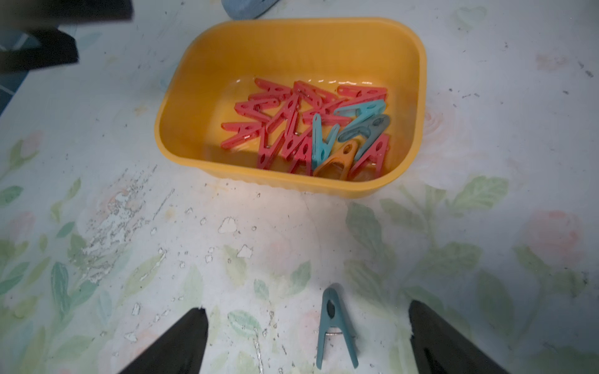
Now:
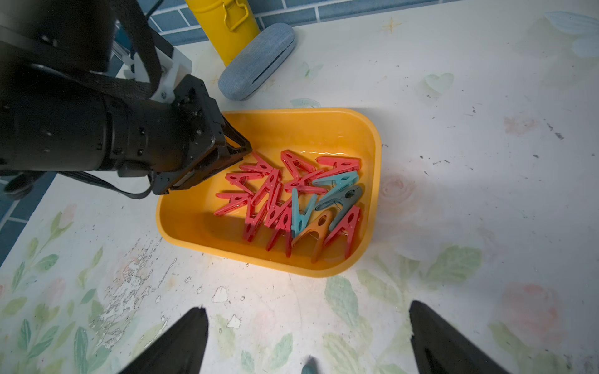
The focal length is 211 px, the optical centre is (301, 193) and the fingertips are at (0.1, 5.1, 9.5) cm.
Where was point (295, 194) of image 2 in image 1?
[318, 120]
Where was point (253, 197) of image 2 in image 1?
[267, 124]
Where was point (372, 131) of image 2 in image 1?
[416, 43]
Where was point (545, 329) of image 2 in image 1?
[565, 250]
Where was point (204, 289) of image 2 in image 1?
[208, 220]
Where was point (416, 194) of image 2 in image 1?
[443, 126]
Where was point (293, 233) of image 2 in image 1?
[315, 163]
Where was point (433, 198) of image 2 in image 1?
[461, 130]
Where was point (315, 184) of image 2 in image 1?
[338, 114]
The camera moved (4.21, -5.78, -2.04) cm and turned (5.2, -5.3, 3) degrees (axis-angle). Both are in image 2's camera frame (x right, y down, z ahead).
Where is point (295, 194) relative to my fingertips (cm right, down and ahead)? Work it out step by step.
Same point in image 1: (318, 120)
Lens distortion: small, but non-square pixels can throw off triangulation
Depth: about 26.6 cm
Right of the camera = (x - centre x) * depth / focal length = (295 - 301) * 26.6 / 211 = -0.8 cm
Down from the camera = (y - centre y) * depth / focal length = (194 - 193) * 26.6 / 211 = 0.1 cm
Offset = (right, down, depth) - fingertips = (-0.8, 0.1, 26.6) - (0.1, 5.1, 9.5) = (-0.9, -5.0, 17.1) cm
Between the fingers? no
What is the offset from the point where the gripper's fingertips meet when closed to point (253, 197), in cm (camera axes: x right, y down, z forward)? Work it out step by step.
Same point in image 1: (267, 124)
Lens distortion: small, but non-square pixels can throw off triangulation
Depth: about 28.8 cm
Right of the camera = (x - centre x) * depth / focal length = (253 - 301) * 28.8 / 211 = -6.6 cm
Down from the camera = (y - centre y) * depth / focal length = (197 - 193) * 28.8 / 211 = 0.5 cm
Offset = (right, down, depth) - fingertips = (-6.6, 0.5, 28.8) - (0.1, 5.1, 9.5) = (-6.7, -4.6, 19.3) cm
Between the fingers? no
